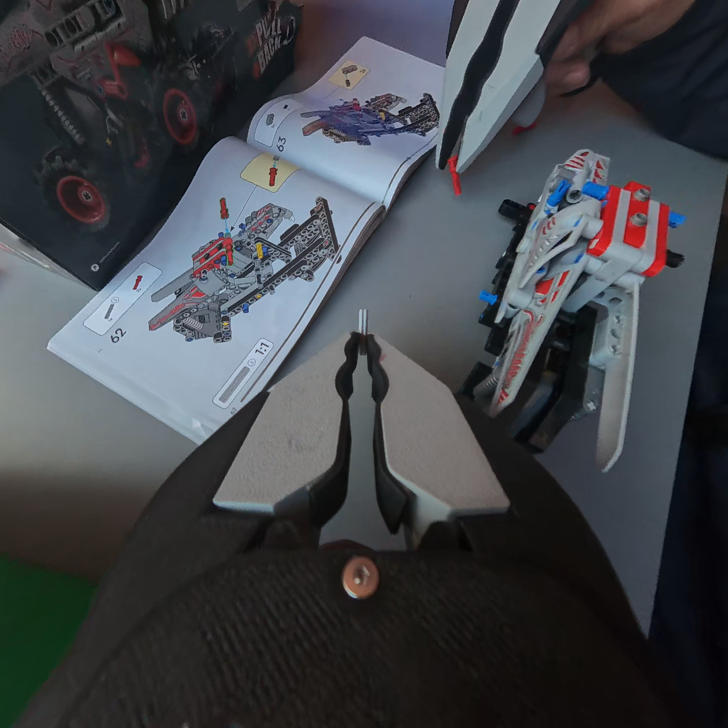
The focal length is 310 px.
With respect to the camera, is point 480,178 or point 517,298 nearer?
point 517,298

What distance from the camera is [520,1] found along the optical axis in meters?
0.17

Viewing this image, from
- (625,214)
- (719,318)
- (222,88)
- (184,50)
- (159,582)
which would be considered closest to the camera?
(159,582)

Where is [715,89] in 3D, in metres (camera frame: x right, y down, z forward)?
(0.263, -0.205, 0.228)

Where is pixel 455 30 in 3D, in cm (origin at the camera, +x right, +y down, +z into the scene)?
(6.0, -21.8, 19.9)

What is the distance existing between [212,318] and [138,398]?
6.1cm

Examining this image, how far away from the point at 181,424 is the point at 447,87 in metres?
0.27

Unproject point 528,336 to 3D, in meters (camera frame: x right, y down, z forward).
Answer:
(0.063, -0.010, 0.117)

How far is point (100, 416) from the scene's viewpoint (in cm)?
17.2

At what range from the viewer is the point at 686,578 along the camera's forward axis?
178 millimetres

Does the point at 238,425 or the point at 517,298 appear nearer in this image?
the point at 238,425

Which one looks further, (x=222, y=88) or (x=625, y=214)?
(x=222, y=88)

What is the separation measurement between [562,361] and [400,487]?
107 millimetres

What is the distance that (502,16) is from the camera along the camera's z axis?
7.26 inches

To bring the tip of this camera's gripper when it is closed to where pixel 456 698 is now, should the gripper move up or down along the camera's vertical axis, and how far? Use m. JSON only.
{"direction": "down", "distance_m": 0.057}

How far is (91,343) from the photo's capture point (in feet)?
0.60

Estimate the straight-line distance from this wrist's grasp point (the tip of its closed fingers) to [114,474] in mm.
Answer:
152

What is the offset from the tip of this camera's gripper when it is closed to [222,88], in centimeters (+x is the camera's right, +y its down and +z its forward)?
(-10.2, -18.3, 6.8)

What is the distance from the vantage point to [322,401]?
3.61 inches

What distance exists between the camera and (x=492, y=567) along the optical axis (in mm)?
51

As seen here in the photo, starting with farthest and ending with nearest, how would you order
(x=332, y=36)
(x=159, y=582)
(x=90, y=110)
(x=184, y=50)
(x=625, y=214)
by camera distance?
(x=332, y=36) > (x=184, y=50) > (x=90, y=110) > (x=625, y=214) > (x=159, y=582)

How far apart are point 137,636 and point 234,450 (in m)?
0.04

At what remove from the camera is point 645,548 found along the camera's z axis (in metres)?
0.16

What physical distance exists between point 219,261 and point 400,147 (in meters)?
0.16

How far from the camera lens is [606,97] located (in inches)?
11.47

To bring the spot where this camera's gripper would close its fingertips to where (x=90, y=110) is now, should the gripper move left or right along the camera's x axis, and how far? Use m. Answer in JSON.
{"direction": "left", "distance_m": 0.138}

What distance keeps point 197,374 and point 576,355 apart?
194 millimetres
